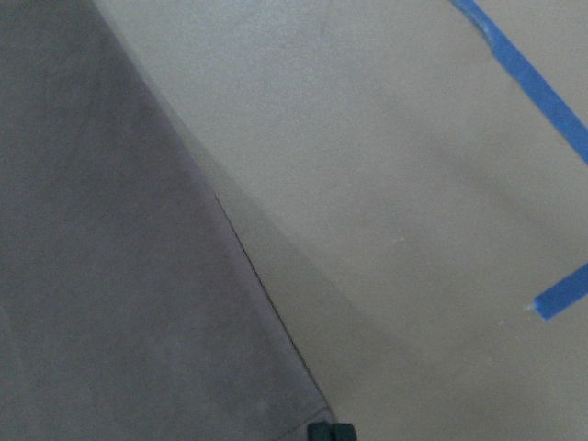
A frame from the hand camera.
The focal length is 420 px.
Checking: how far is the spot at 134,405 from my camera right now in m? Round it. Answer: The spot at 134,405 sits about 0.20 m away.
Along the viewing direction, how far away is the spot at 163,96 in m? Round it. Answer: Roughly 0.23 m.
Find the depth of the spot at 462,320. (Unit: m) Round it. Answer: Estimated at 0.19 m.
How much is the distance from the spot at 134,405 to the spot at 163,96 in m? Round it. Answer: Best guess: 0.16 m.
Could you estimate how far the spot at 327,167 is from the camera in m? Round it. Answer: That's 0.21 m.
